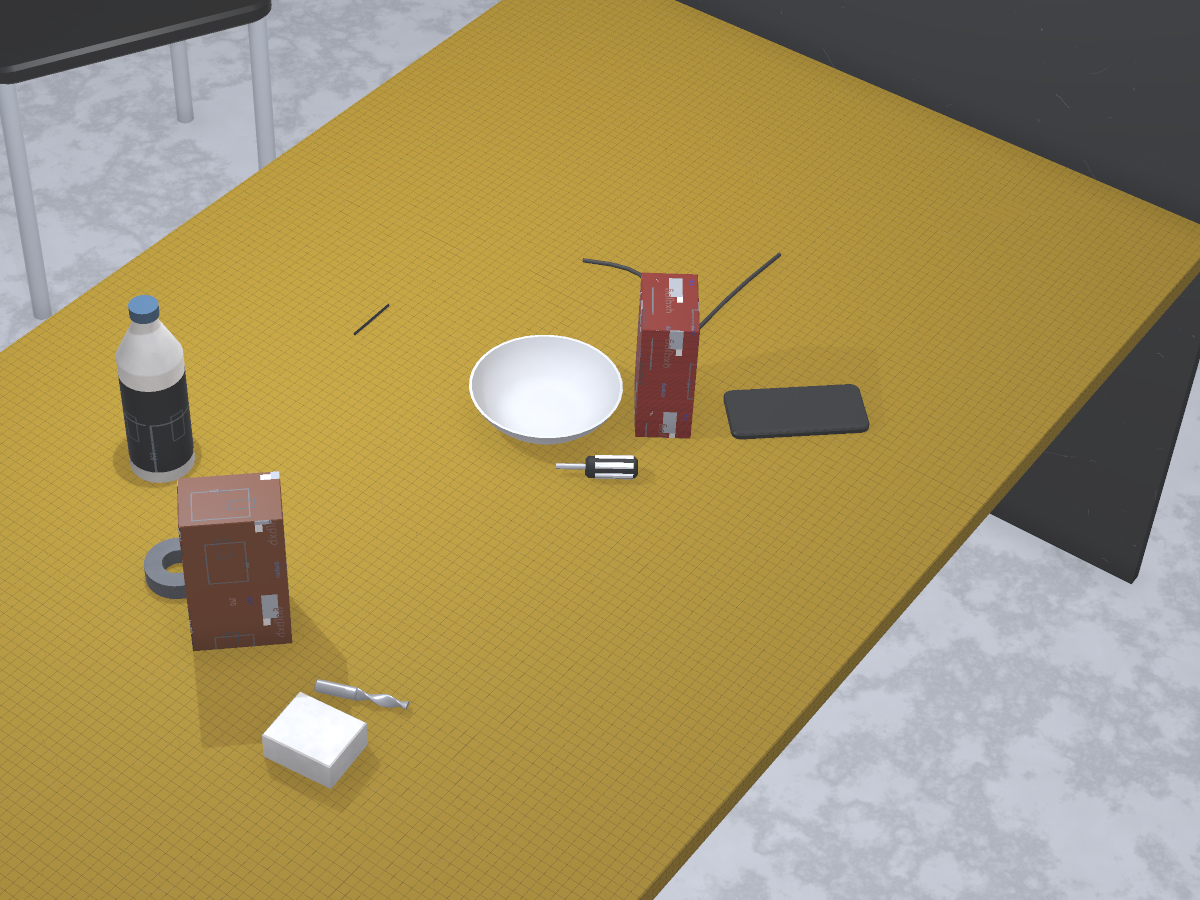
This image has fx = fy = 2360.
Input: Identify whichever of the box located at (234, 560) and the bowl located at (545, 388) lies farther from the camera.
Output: Of the box located at (234, 560) and the bowl located at (545, 388), the camera is farther from the bowl.
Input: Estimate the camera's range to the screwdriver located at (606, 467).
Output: Along the camera's viewing axis, the screwdriver located at (606, 467) is 8.2 feet out.
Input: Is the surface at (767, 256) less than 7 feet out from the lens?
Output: No.
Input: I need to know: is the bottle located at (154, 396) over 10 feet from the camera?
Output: No.
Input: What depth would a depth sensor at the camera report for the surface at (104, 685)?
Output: The depth of the surface at (104, 685) is 7.5 feet.
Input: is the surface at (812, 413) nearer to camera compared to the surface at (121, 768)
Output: No.
